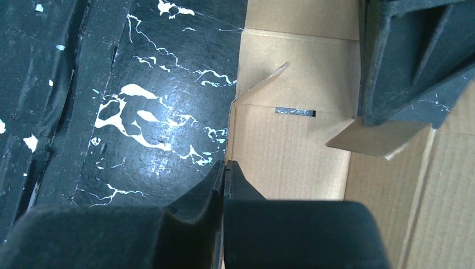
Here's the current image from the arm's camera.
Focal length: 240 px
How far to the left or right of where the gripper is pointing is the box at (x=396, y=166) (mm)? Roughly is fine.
102 millimetres to the right.

